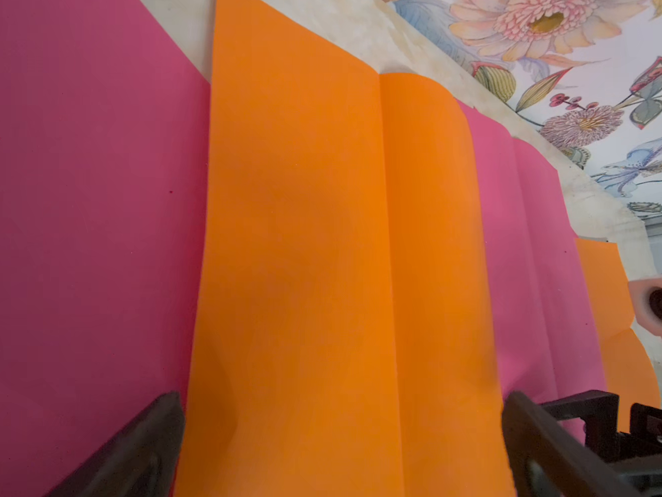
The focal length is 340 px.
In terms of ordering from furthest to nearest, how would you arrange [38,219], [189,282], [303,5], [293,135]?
[303,5], [293,135], [189,282], [38,219]

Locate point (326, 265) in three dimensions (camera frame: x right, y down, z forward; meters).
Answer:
(-0.002, 0.006, 0.148)

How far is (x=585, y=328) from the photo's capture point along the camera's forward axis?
1.072ft

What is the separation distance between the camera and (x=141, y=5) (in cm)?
12.2

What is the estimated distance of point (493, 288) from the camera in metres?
0.233

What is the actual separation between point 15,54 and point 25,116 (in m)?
0.018

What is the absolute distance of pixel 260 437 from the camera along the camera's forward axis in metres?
0.120

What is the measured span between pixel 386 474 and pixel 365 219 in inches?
4.13

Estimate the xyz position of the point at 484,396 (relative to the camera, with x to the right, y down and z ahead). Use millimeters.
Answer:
(78, 69, 173)

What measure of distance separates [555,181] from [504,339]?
217mm

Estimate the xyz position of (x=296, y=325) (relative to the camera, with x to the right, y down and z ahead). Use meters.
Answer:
(-0.013, 0.028, 0.135)

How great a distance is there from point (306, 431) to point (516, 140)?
1.002 feet

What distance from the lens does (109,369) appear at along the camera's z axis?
0.333 ft

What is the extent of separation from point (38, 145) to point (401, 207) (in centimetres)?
14.9

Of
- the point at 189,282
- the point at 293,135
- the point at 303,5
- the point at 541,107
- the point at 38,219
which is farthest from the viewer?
the point at 541,107

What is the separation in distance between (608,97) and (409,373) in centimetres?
34.3

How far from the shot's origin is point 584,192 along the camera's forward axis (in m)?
0.419

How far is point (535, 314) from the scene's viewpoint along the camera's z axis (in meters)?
0.264

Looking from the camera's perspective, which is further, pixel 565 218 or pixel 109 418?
pixel 565 218

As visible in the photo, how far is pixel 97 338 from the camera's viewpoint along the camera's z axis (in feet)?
0.331

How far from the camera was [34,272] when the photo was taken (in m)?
0.095

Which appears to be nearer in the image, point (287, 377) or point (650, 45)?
point (287, 377)
